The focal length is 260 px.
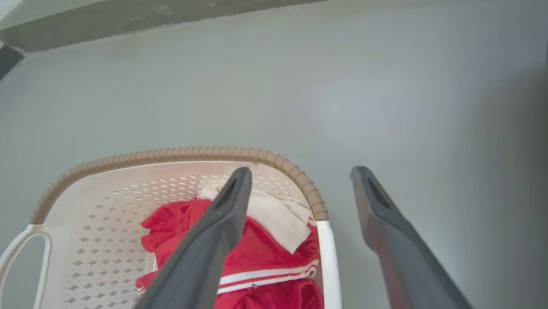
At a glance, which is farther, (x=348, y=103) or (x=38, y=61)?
(x=38, y=61)

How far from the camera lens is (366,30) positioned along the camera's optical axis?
1.214 ft

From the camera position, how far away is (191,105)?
1.399 feet

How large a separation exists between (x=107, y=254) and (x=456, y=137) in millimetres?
428

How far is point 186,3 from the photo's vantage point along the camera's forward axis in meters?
0.44

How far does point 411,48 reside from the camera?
1.112 feet

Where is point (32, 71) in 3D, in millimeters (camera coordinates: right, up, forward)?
(-578, 200, 618)

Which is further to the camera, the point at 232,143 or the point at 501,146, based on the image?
the point at 232,143

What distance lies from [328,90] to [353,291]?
255mm

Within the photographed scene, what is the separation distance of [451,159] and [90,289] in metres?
0.43

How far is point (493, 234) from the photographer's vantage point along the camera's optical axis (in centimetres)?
23.8

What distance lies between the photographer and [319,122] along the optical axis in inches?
13.57

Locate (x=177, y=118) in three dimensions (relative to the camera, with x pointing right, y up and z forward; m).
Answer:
(-0.157, 0.058, 0.427)

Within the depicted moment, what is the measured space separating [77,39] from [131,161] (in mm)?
498

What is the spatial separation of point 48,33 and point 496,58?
81.2cm

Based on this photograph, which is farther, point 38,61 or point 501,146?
point 38,61

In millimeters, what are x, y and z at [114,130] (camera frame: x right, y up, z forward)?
(-283, 43, 465)

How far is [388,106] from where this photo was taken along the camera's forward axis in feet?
1.05

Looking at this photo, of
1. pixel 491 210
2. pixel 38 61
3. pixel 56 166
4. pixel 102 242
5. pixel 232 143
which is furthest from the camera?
pixel 38 61

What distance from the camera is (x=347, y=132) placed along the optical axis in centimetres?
32.6

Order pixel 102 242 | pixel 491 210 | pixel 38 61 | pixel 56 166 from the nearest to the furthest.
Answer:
pixel 491 210 → pixel 102 242 → pixel 56 166 → pixel 38 61

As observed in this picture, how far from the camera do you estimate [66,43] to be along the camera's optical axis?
0.57 m

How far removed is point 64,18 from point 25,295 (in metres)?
0.50
